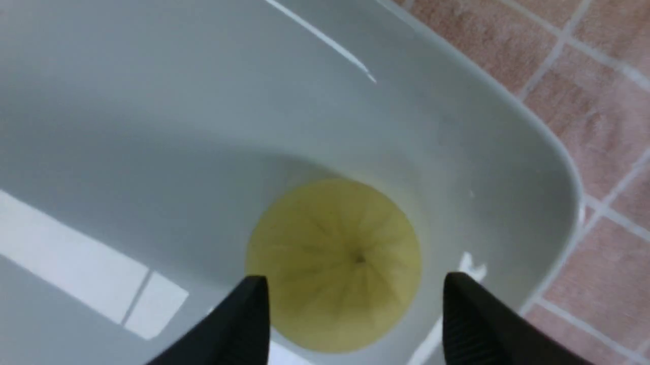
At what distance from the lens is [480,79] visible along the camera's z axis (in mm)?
136

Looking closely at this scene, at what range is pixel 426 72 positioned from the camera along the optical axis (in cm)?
13.5

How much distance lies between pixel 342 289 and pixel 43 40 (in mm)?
128

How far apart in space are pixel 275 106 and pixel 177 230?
57 millimetres

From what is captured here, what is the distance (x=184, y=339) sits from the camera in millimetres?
85

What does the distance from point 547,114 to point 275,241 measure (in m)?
0.098

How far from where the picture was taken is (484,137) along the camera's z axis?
14.1 centimetres

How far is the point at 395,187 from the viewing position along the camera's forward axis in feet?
0.506

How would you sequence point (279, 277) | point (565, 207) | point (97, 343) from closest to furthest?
point (279, 277) < point (565, 207) < point (97, 343)

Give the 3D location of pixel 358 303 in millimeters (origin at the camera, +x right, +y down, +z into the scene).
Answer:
(7, 32, 130)

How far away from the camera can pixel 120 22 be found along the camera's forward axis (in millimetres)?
149

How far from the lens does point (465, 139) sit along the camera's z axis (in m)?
0.143

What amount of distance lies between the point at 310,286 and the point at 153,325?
78mm

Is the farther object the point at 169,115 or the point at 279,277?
the point at 169,115

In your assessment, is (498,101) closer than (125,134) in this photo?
Yes

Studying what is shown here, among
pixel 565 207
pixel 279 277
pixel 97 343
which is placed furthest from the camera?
pixel 97 343

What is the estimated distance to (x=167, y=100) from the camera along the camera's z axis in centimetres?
15.4

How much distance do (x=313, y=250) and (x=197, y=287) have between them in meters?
0.059

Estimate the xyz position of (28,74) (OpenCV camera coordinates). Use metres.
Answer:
(-0.103, -0.039, 0.156)

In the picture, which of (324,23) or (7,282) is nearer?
(324,23)

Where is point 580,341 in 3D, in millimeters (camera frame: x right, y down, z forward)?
(90, 55, 169)

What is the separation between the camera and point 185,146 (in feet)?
0.515
